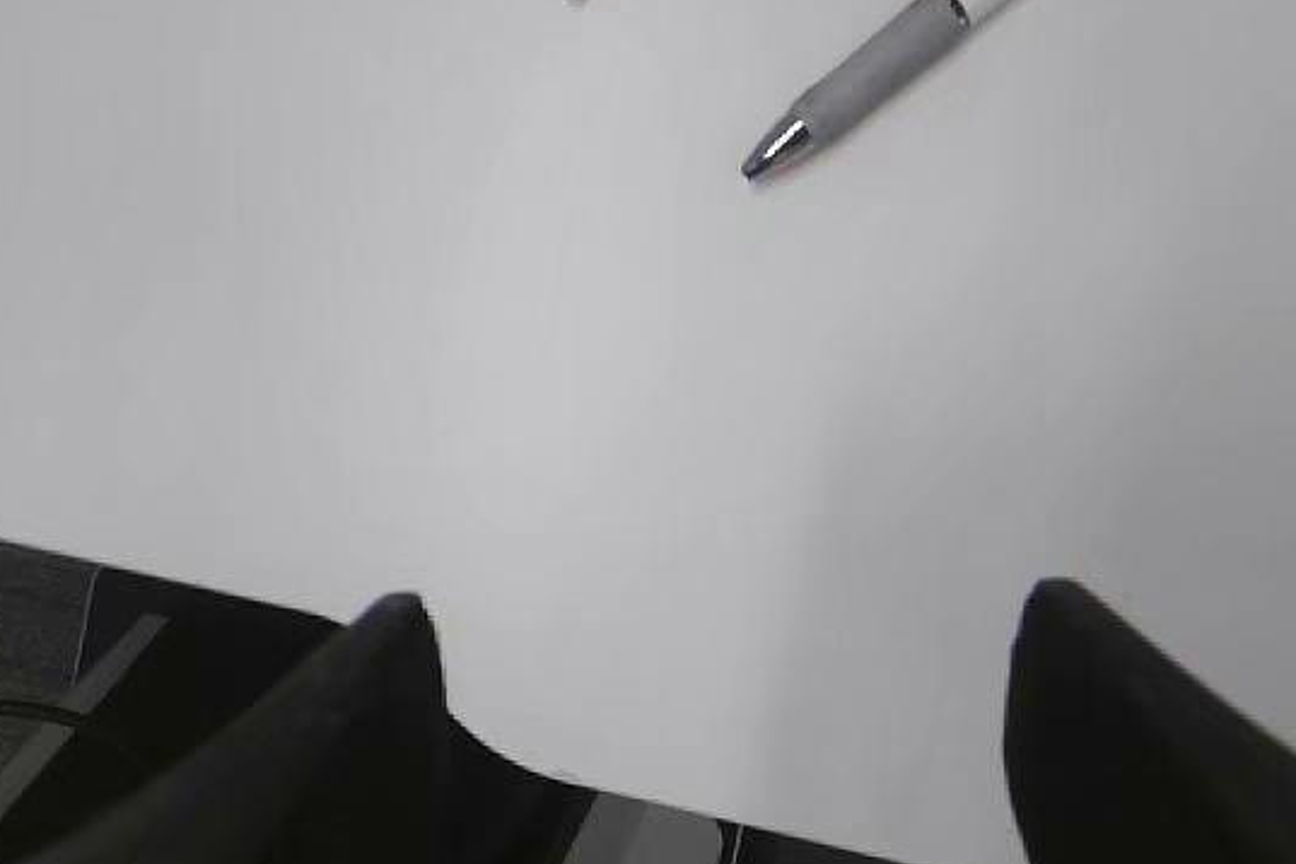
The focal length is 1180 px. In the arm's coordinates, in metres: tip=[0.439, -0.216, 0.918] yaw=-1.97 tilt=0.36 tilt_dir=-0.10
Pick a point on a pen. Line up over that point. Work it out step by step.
Pen: at (898, 63)
Spot straight below the gripper: (786, 496)
Error right in the picture ≈ 0.023 m
Error up in the picture ≈ 0.089 m
Picture right, in the arm's axes = (cos(yaw), sin(yaw)) = (cos(-1.97), sin(-1.97)) = (-0.389, -0.921)
Picture up, in the arm's axes = (-sin(yaw), cos(yaw)) = (0.921, -0.389)
Move = error right × picture right + error up × picture up = 0.023 × (-0.389, -0.921) + 0.089 × (0.921, -0.389) = (0.073, -0.056) m
Target = tip + move = (0.439, -0.216) + (0.073, -0.056) = (0.512, -0.272) m
Distance to move = √(0.073² + (-0.056)²) = 0.092 m
Lined up to begin with (within 0.02 m)? 0.092 ≥ 0.02, so no
